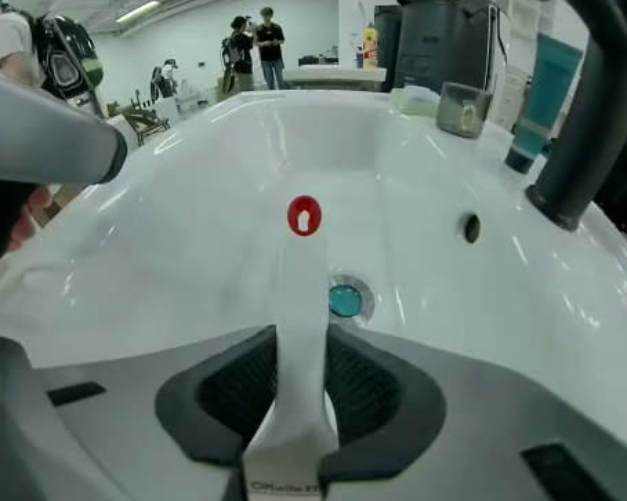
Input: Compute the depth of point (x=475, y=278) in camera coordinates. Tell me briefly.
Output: It's about 120 mm away.
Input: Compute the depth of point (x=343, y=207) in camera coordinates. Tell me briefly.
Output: It's about 276 mm away.
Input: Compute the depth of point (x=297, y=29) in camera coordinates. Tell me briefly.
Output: It's about 2724 mm away.
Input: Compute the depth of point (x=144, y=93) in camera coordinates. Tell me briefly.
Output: It's about 3189 mm away.
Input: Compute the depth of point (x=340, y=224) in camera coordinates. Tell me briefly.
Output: It's about 260 mm away.
